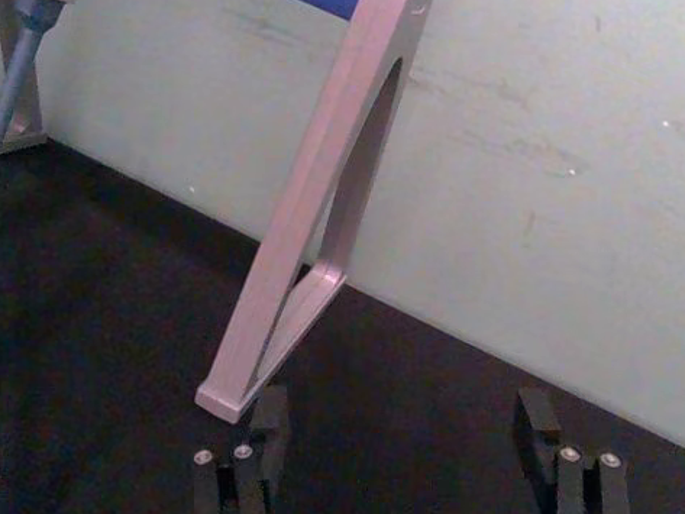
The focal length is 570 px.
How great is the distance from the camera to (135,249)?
1.323ft

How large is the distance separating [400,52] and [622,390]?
307 millimetres

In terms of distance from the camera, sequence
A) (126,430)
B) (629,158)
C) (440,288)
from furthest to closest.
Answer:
(440,288) → (629,158) → (126,430)

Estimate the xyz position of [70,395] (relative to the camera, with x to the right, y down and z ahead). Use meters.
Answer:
(-0.133, 0.068, 0.291)

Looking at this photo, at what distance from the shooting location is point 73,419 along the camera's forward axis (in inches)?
11.08

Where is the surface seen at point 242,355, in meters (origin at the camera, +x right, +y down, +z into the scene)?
(-0.050, 0.050, 0.296)

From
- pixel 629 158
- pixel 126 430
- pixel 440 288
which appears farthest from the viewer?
pixel 440 288

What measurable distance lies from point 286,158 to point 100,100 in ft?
0.546

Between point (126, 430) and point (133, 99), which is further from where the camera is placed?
point (133, 99)

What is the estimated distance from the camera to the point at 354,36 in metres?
0.249

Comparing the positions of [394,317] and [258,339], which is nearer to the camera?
[258,339]

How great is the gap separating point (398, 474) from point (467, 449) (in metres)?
0.054

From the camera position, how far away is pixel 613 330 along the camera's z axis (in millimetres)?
403

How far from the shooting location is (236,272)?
41.8 centimetres

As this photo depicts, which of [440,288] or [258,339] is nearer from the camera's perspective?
[258,339]

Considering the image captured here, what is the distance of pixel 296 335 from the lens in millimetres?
365

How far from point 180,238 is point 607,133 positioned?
308mm

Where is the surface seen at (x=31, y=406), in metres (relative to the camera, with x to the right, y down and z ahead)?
(-0.146, 0.070, 0.280)

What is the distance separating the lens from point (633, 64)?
0.333 metres

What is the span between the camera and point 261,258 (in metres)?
0.284

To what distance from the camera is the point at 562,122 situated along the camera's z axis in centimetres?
35.9

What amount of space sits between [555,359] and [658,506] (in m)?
0.113

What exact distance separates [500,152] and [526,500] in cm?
21.7
